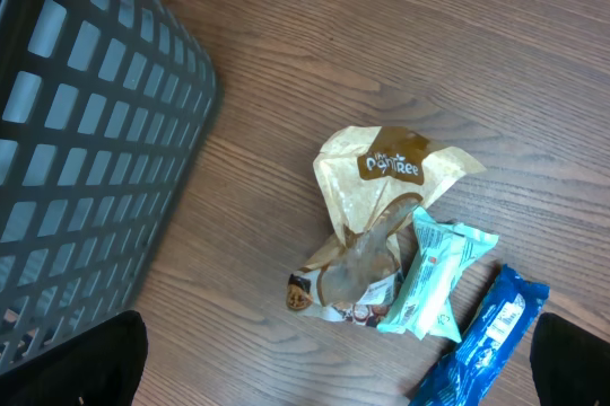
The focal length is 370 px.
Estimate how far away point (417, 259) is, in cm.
34.2
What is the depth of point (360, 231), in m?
0.308
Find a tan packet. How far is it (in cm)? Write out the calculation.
Position in the image: (386, 170)
Edges: (298, 312), (419, 134)
Size in pixels = √((419 - 298)² + (312 - 134)²) = 215 px
Actual size ≈ 18.5 cm
Depth = focal length · actual size / size in pixels = 370 · 18.5 / 215 = 31.8 cm
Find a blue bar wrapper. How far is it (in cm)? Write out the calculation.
Position in the image: (460, 379)
Edges: (464, 336), (505, 362)
Size in pixels = √((505 - 464)² + (362 - 336)²) = 49 px
Actual size ≈ 4.3 cm
Depth = focal length · actual size / size in pixels = 370 · 4.3 / 49 = 32.5 cm
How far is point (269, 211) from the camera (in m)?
0.406
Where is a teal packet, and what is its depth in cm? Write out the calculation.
Position in the image: (454, 244)
Edges: (420, 338), (456, 225)
Size in pixels = √((456 - 420)² + (338 - 225)²) = 119 px
Actual size ≈ 11.2 cm
Depth = focal length · actual size / size in pixels = 370 · 11.2 / 119 = 34.8 cm
